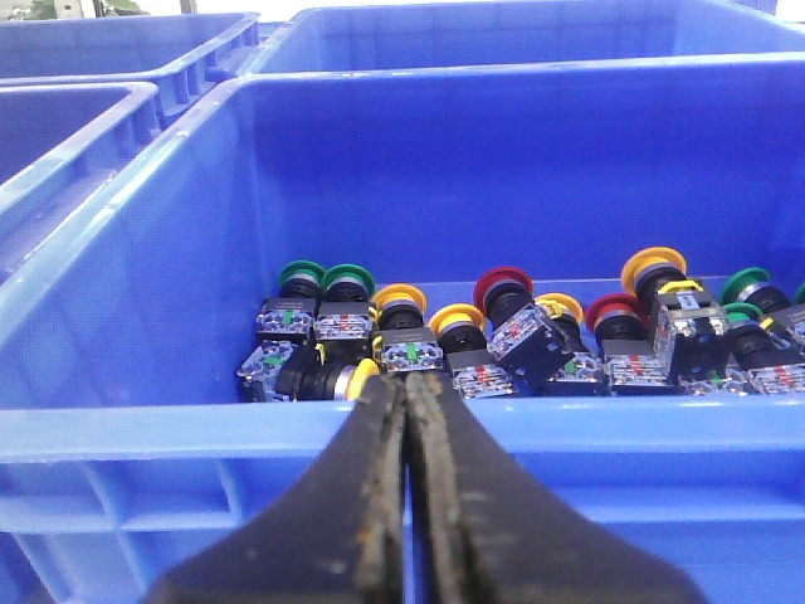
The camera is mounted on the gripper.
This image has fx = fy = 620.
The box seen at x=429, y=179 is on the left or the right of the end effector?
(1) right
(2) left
(1)

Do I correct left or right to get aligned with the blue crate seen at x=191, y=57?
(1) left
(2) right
(1)

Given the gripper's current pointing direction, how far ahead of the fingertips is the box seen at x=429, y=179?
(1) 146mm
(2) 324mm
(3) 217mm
(2)

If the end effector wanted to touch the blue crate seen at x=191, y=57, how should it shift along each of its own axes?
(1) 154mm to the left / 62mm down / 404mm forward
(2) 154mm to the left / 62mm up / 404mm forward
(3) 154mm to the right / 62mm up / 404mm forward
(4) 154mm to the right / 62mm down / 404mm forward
(2)

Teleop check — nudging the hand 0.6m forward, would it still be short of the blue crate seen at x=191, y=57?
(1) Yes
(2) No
(2)

